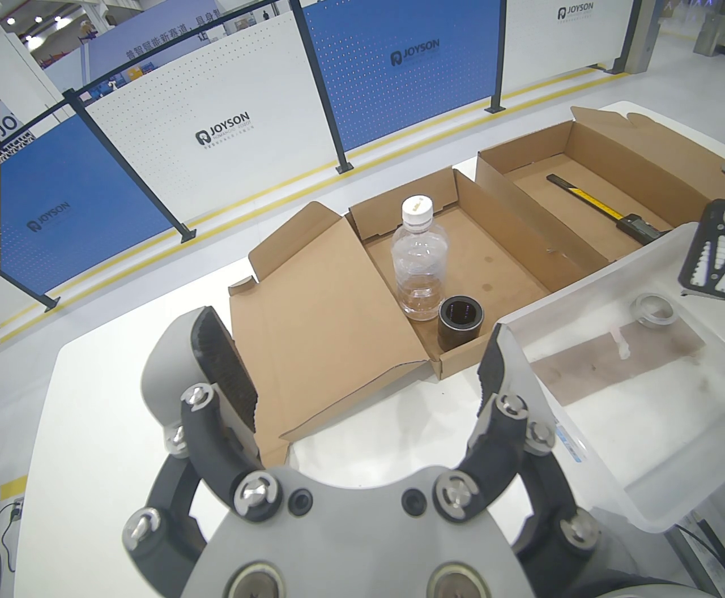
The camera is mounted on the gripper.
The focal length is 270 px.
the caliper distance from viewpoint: 42.8 cm.
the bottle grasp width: 6.5 cm.
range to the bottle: 31.3 cm.
